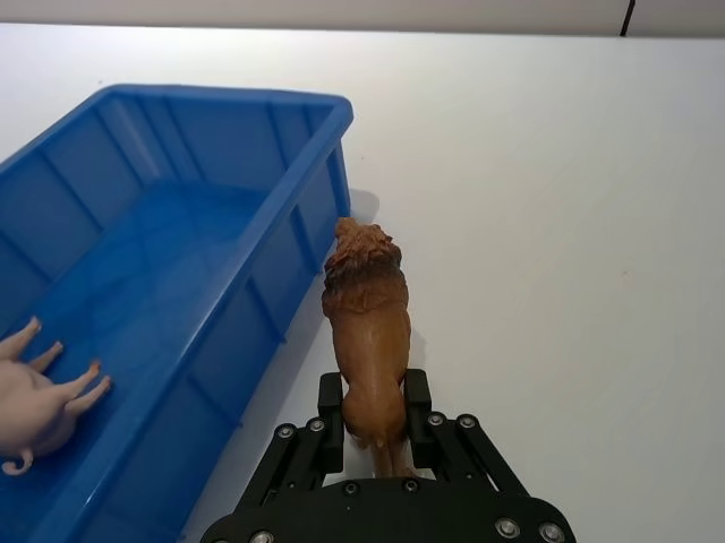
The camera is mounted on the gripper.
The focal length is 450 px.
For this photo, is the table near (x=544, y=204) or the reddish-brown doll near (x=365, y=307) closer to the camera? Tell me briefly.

Going with the reddish-brown doll.

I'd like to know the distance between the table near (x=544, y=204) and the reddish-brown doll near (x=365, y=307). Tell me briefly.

About 166 mm, straight-line.

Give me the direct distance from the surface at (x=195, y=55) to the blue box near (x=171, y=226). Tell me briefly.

Best guess: 288 mm.

